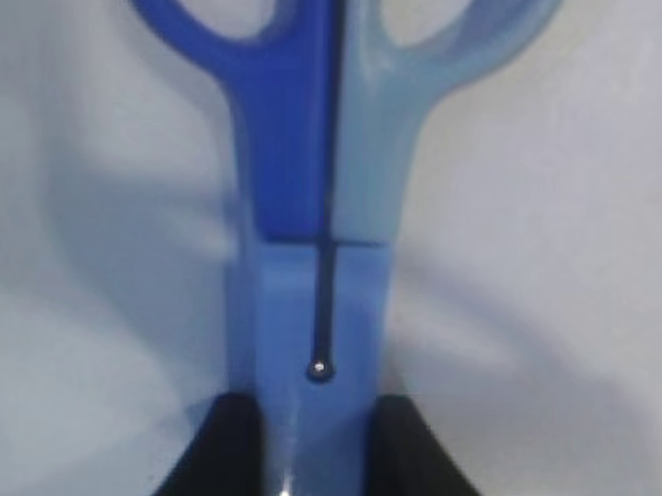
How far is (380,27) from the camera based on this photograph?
0.278ft

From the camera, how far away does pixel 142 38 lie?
88mm

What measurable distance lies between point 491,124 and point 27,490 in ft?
0.27

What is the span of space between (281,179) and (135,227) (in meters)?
0.02

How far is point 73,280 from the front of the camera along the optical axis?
4.02 inches

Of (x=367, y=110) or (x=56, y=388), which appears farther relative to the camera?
(x=56, y=388)

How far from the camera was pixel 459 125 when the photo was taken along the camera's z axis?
0.308 ft

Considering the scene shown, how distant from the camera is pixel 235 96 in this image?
8.6cm

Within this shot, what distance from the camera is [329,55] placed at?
8.5 centimetres

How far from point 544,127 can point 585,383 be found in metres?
0.04

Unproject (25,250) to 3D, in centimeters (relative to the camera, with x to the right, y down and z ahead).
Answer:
(-3.8, 0.0, 10.0)

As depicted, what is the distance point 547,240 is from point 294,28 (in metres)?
0.04

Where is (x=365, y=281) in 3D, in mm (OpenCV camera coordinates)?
(4, 4, 96)

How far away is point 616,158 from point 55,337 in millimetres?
74

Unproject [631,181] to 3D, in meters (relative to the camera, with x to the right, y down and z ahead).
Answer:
(0.036, -0.008, 0.098)

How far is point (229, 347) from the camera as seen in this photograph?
0.337 ft

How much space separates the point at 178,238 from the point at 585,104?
5.0cm

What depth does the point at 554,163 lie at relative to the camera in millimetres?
97

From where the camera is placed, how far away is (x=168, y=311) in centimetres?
10.2
